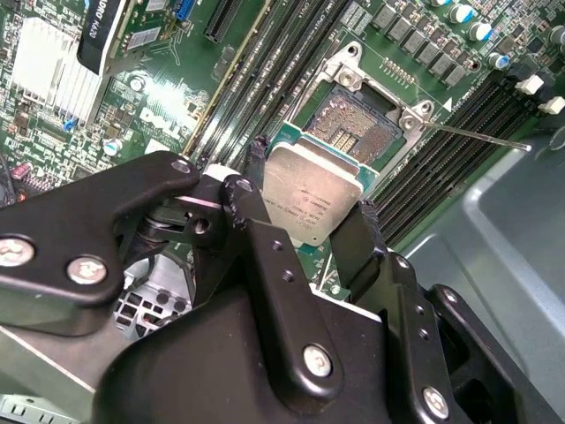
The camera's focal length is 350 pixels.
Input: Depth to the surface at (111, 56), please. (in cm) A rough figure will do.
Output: 13 cm
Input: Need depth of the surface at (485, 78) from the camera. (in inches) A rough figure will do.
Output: 8 in
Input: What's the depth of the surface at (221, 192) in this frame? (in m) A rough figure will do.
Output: 0.11 m
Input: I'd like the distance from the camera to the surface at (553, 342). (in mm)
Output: 148 mm
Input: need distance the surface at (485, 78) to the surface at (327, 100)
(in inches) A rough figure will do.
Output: 4 in
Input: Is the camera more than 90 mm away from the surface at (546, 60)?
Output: yes
